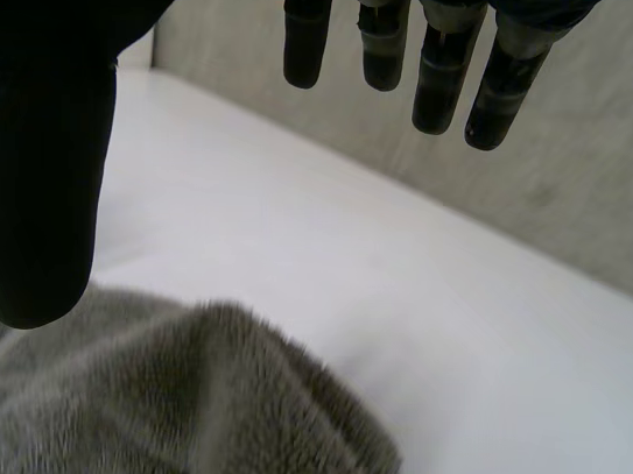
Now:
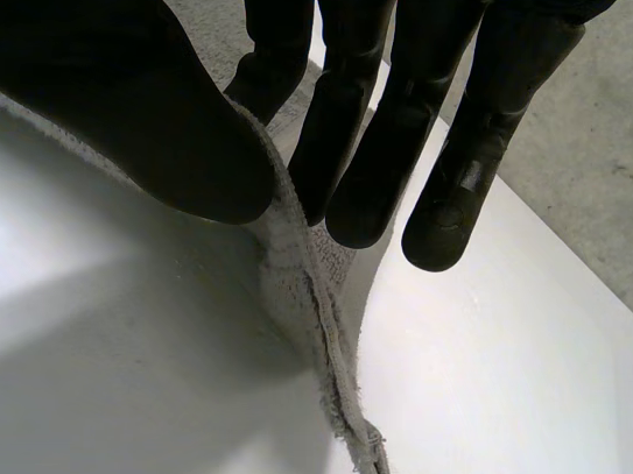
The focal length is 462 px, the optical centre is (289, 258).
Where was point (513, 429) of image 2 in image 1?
out of view
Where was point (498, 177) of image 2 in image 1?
[599, 284]
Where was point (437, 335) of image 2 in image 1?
out of view
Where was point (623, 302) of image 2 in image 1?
out of view
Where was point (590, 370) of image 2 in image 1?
out of view
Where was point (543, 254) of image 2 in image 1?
out of view
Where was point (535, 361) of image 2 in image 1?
out of view
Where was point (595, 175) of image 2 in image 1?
out of view
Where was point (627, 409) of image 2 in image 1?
out of view
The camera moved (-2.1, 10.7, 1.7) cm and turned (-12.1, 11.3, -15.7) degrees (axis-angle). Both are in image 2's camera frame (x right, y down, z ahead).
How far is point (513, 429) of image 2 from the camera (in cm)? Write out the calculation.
Same point in image 1: out of view, so can't triangulate
Estimated depth ≈ 26.6 cm
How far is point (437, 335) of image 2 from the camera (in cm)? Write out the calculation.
Same point in image 1: out of view, so can't triangulate
Estimated depth ≈ 28.0 cm
